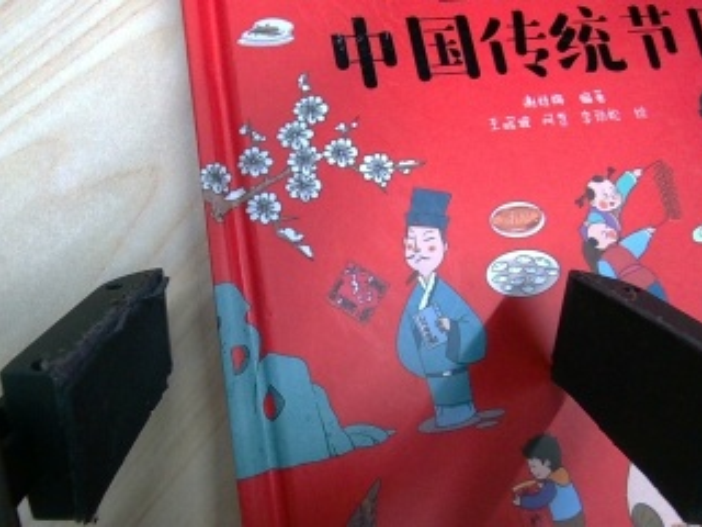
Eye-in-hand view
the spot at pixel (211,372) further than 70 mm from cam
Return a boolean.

true

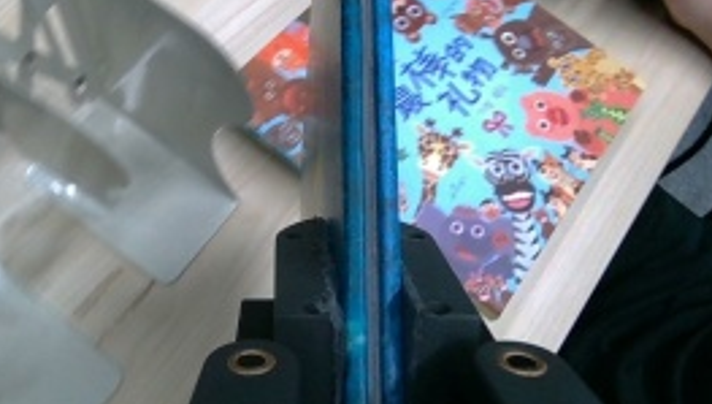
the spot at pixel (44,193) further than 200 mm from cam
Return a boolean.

true

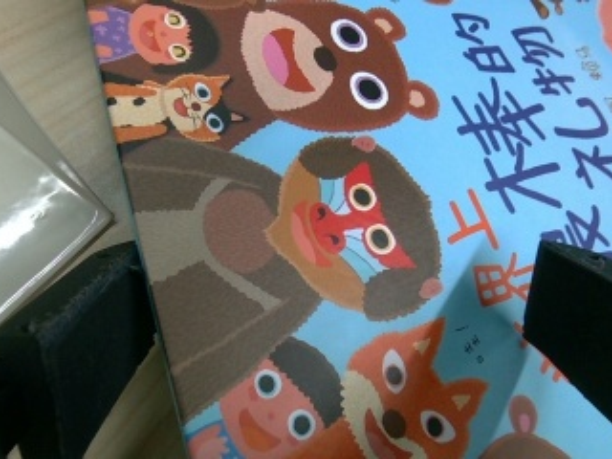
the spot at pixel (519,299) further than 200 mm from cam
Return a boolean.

false

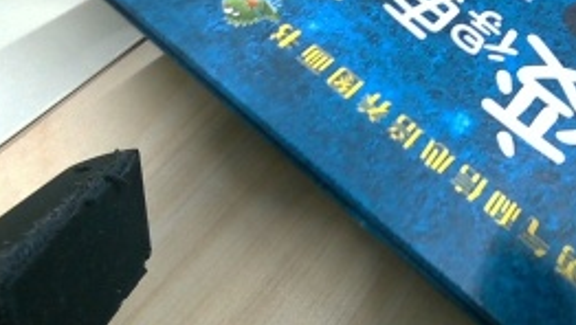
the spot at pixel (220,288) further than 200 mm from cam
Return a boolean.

false

